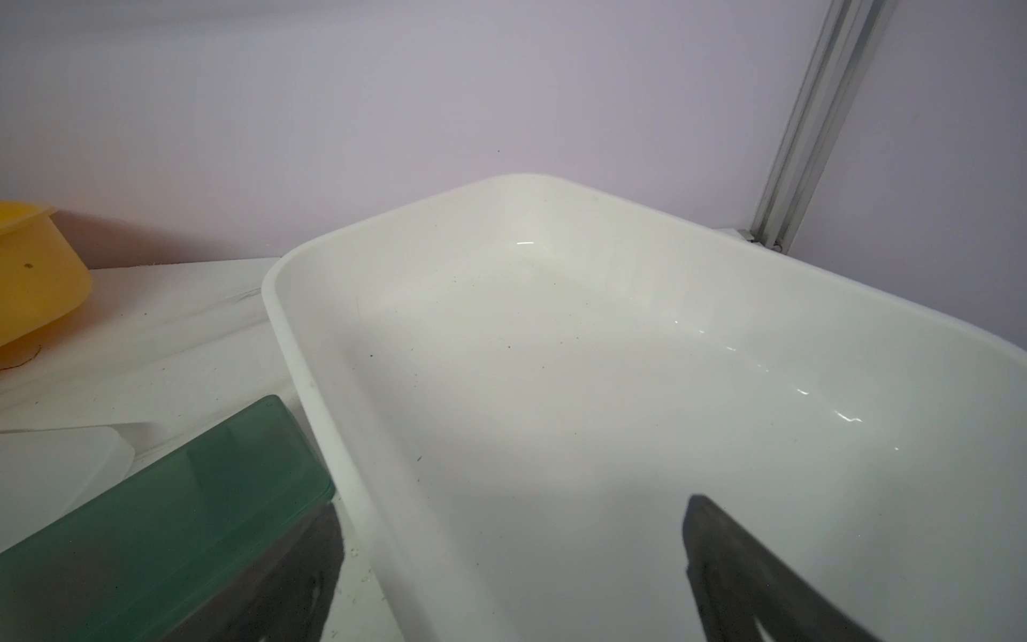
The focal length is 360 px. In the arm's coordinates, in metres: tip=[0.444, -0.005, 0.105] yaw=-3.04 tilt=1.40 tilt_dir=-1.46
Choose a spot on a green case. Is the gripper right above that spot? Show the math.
Green case: pixel (168, 527)
Where the gripper would land: (520, 629)
Error right in the image ≈ -0.175 m
Error up in the image ≈ 0.039 m
Image right, in the arm's axes = (cos(yaw), sin(yaw)) = (cos(-3.04), sin(-3.04)) = (-0.995, -0.101)
Image up, in the arm's axes = (-sin(yaw), cos(yaw)) = (0.101, -0.995)
Move = error right × image right + error up × image up = -0.175 × (-0.995, -0.101) + 0.039 × (0.101, -0.995) = (0.178, -0.021) m
Target = tip + move = (0.444, -0.005) + (0.178, -0.021) = (0.622, -0.026) m
Distance to move = √(0.178² + (-0.021)²) = 0.179 m
Lined up (within 0.02 m)? 0.179 ≥ 0.02, so no
